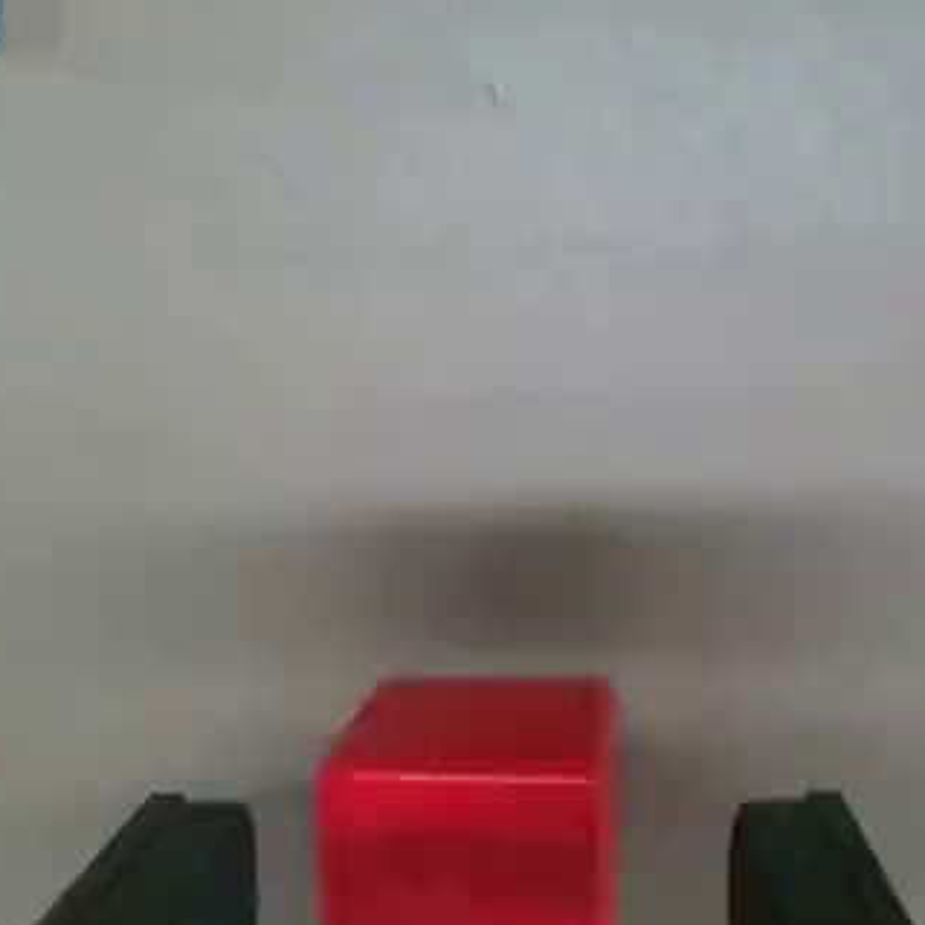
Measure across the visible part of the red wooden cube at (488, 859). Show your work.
Actual size ≈ 4.8 cm
Edge pixels: (314, 859), (610, 859)
Size in the image = 610 - 314 = 296 px
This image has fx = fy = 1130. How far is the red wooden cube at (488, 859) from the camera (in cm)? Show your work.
Distance = focal length · actual size / size in the image = 1130 · 4.8 / 296 = 18.3 cm
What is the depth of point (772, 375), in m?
0.22
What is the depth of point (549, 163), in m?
0.22
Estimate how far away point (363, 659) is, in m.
0.23
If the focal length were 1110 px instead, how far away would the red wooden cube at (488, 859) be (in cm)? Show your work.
Distance = focal length · actual size / size in the image = 1110 · 4.8 / 296 = 18.0 cm
